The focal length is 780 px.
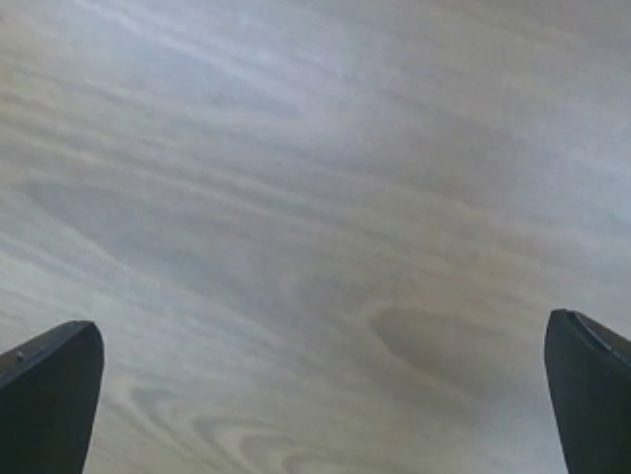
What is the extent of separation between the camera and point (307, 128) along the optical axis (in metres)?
0.31

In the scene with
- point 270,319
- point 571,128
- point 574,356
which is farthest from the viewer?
point 270,319

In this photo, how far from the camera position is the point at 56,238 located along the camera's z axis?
0.34m

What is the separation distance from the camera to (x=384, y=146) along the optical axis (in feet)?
1.00

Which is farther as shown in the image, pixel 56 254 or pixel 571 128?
pixel 56 254

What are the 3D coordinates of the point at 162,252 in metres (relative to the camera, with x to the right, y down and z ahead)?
(-0.063, 0.007, 0.326)

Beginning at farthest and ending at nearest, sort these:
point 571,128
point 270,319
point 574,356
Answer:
point 270,319, point 571,128, point 574,356

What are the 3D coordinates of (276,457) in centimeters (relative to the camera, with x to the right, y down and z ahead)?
(-1.6, 9.1, 32.2)

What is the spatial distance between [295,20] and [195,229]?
0.306ft

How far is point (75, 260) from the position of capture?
1.096 ft

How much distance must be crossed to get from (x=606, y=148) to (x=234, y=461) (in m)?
0.19

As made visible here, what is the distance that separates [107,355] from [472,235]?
161mm

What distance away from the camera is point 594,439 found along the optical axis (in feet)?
0.40

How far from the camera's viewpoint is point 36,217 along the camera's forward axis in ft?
1.10

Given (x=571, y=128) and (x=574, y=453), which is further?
(x=571, y=128)

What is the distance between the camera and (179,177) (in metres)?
0.32

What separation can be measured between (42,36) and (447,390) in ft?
0.73

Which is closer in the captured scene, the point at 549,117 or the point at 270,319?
the point at 549,117

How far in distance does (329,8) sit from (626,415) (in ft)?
0.76

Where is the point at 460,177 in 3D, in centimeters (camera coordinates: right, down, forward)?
(5.6, -2.3, 29.8)

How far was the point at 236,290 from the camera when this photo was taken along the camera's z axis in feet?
1.05

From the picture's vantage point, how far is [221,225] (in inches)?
12.59

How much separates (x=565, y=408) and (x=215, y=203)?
0.20 m
